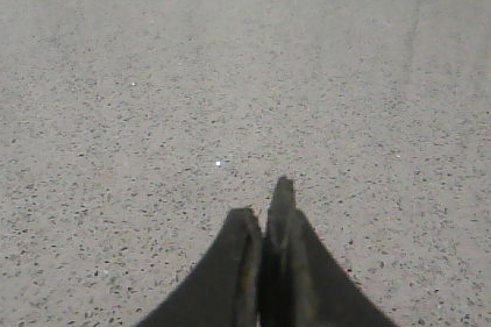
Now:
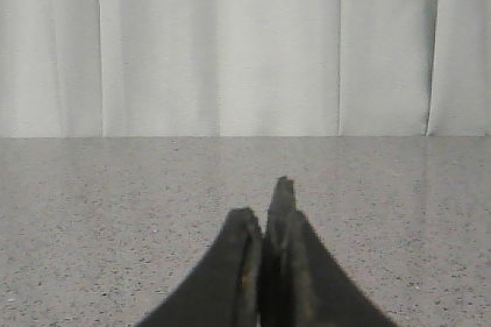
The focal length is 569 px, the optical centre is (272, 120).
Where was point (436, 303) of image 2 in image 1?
[416, 173]
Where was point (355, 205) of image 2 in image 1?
[342, 60]
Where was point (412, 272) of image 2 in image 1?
[395, 139]
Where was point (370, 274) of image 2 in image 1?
[353, 140]
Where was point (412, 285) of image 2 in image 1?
[393, 153]
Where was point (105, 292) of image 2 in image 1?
[83, 153]
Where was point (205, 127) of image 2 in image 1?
out of view
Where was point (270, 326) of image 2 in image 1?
on the gripper
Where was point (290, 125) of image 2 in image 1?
out of view
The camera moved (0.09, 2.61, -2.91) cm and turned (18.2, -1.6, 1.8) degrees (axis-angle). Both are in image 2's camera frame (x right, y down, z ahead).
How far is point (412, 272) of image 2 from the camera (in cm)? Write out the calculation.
Same point in image 1: (395, 139)
Lens distortion: small
Corrected for the turn = (395, 139) rotated by (-18.2, 1.6, -1.8) degrees = (424, 325)
Parallax in y = 325 − 272 = 53 px
Pixels from centre = 325 − 120 = 205 px
Depth = (focal length × move down − pixels from centre × move ahead) ÷ parallax = (569 × 2.61 − 205 × (-2.91)) ÷ 53 = (1485.09 − (-596.55)) ÷ 53 = 2081.64 ÷ 53 = 39.3 cm
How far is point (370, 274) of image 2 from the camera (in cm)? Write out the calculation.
Same point in image 1: (353, 140)
Lens distortion: small
Corrected for the turn = (353, 140) rotated by (-18.2, 1.6, -1.8) degrees = (379, 327)
Parallax in y = 327 − 274 = 53 px
Pixels from centre = 327 − 120 = 207 px
Depth = (focal length × move down − pixels from centre × move ahead) ÷ parallax = (569 × 2.61 − 207 × (-2.91)) ÷ 53 = (1485.09 − (-602.37)) ÷ 53 = 2087.46 ÷ 53 = 39.4 cm
